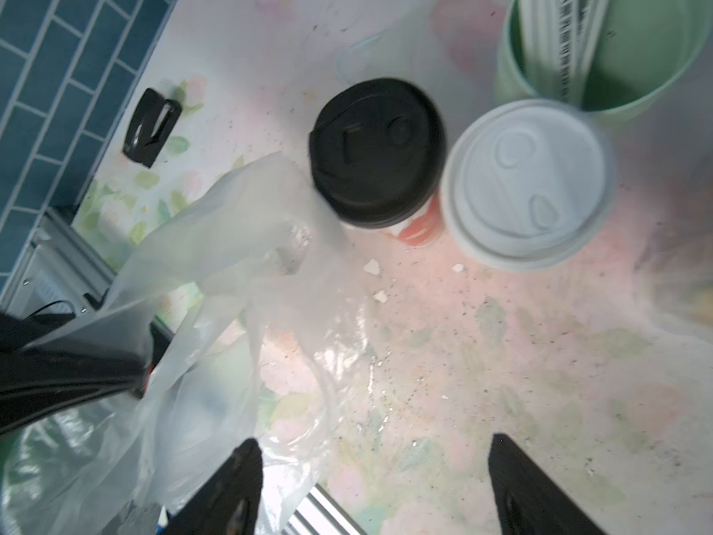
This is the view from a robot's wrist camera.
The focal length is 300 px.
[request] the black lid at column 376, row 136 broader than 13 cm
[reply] No.
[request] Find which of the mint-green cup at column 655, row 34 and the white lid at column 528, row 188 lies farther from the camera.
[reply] The mint-green cup.
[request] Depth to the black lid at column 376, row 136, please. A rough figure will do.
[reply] Approximately 18 cm.
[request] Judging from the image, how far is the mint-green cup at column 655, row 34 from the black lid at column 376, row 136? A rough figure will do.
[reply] Approximately 20 cm.
